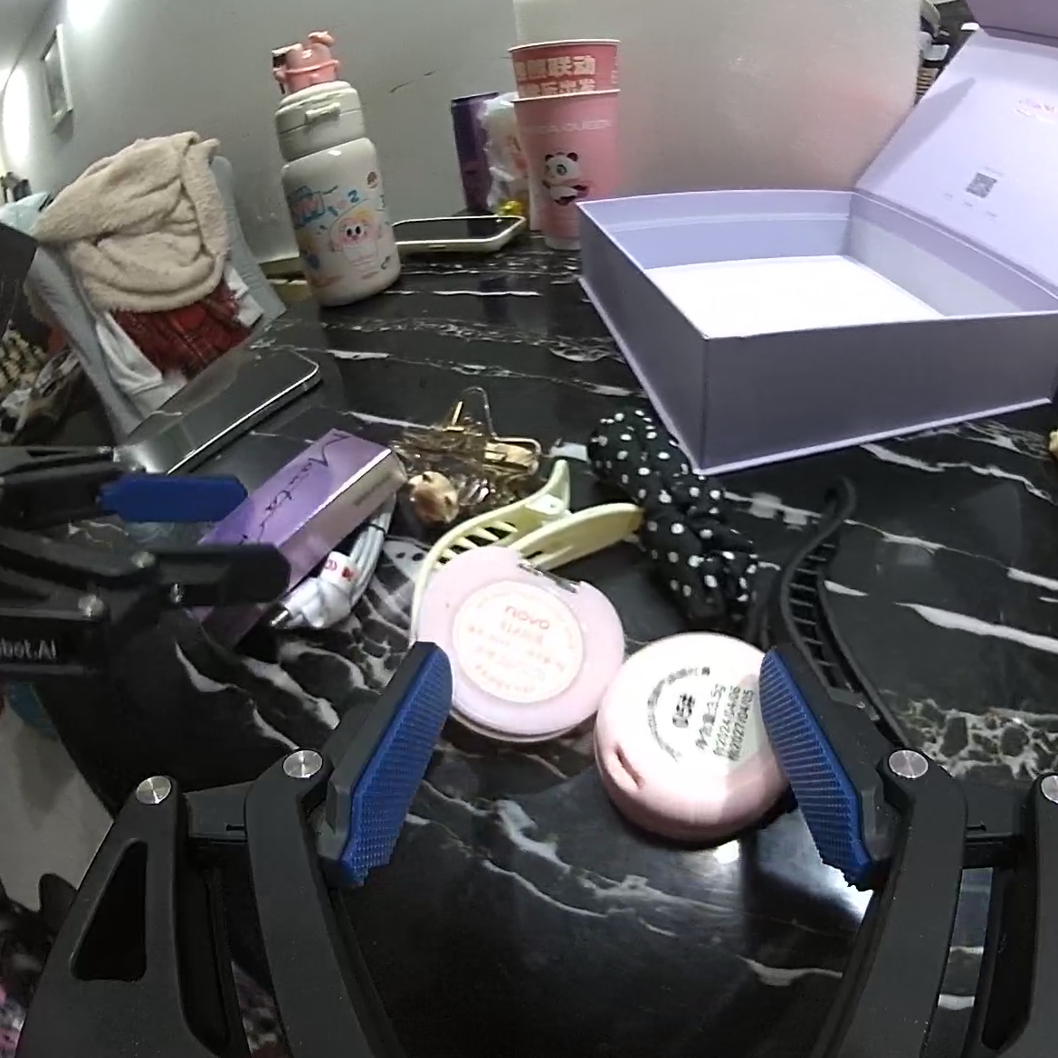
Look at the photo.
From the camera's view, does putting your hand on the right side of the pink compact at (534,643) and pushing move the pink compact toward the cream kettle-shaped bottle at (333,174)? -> yes
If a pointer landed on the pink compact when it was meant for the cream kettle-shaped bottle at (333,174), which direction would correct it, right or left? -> left
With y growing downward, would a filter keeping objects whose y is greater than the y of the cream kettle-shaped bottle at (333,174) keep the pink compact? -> yes
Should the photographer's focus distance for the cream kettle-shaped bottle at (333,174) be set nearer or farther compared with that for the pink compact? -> farther
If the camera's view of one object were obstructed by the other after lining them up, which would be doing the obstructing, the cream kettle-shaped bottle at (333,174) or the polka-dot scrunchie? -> the polka-dot scrunchie
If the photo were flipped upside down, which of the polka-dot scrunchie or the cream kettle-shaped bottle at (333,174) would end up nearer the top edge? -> the polka-dot scrunchie
